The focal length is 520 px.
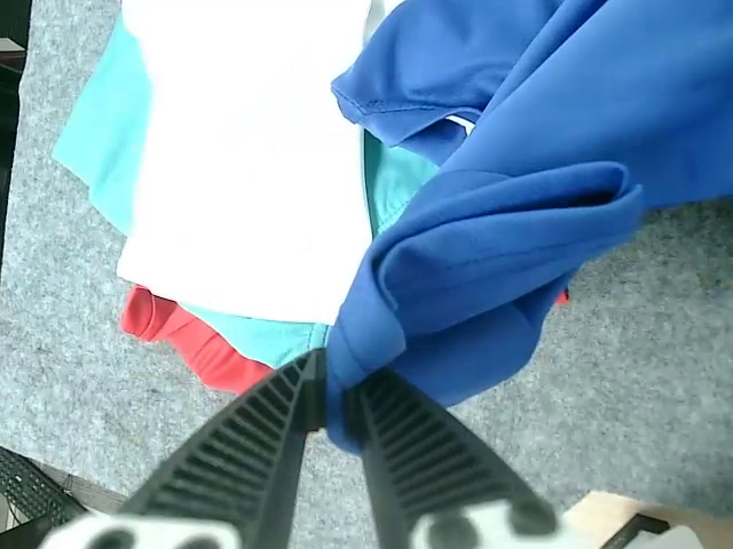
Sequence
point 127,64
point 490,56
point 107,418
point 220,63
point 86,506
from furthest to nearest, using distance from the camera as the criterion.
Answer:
point 86,506, point 107,418, point 127,64, point 220,63, point 490,56

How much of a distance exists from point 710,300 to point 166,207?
0.276 meters

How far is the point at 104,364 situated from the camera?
1.202ft

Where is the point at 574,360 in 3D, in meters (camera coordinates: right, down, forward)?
(0.104, 0.042, 0.257)

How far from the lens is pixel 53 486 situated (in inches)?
52.15

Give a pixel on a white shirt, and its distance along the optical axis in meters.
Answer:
(242,149), 0.276 meters

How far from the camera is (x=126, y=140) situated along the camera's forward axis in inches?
12.68

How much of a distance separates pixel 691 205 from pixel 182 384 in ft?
1.013

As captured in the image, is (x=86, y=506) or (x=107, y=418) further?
(x=86, y=506)

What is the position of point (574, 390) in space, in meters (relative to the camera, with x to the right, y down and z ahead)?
(0.104, 0.057, 0.257)

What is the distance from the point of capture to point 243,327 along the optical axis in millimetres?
272

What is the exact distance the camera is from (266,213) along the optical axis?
0.905 ft

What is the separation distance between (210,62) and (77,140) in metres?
0.122

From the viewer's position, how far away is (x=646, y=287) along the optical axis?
0.809ft

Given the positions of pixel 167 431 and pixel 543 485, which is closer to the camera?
pixel 543 485

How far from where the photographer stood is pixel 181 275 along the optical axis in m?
0.277

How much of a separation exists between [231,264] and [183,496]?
0.200 metres

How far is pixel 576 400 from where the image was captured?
0.257 metres
